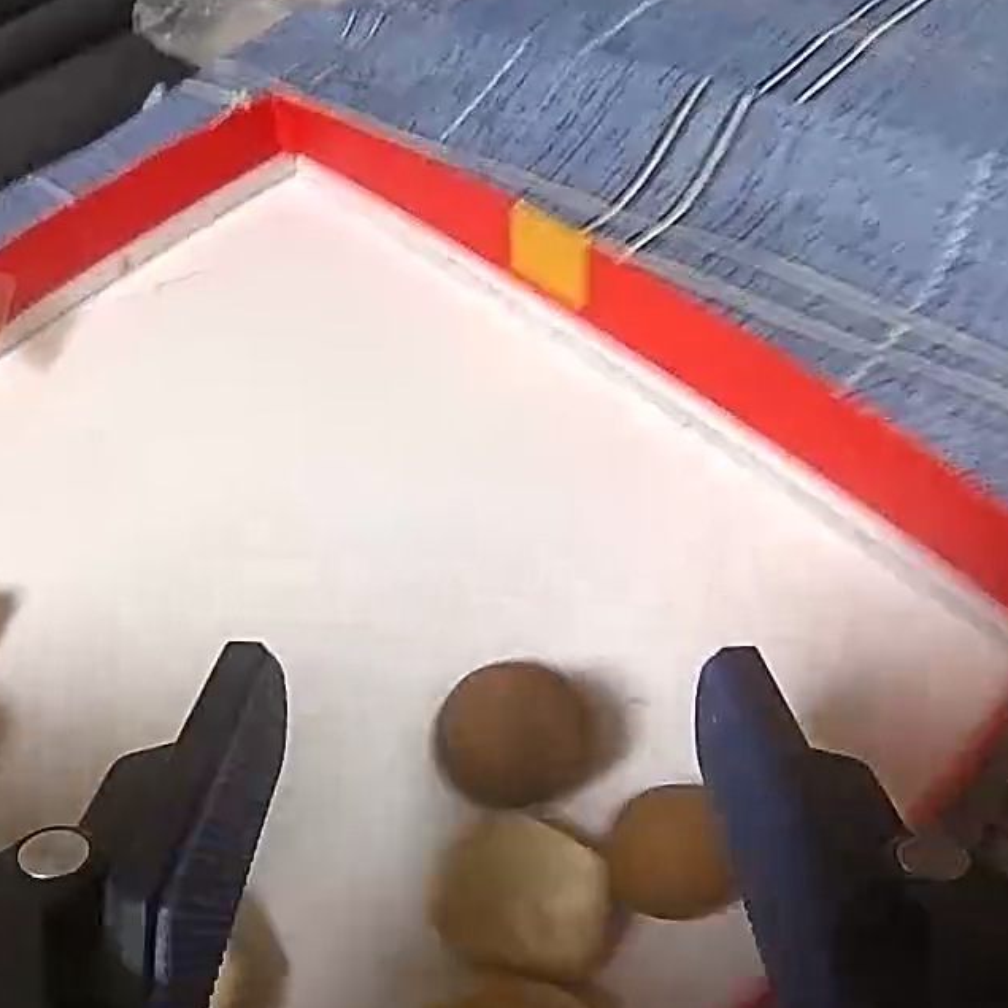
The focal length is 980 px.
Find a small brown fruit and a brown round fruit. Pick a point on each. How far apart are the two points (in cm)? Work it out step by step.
Small brown fruit: at (667, 851), depth ~ 12.9 cm
Brown round fruit: at (511, 732), depth ~ 14.9 cm
Difference in the image plane ~ 2.5 cm
Depth difference = 14.9 - 12.9 = 2.0 cm
Distance = sqrt(difference in the image plane**2 + depth difference**2) = sqrt(2.5**2 + 2.0**2) = 3.2 cm
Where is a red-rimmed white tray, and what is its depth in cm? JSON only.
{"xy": [548, 253], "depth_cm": 21.8}
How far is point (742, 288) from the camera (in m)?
0.232
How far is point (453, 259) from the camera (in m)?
0.246
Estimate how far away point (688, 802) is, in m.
0.132
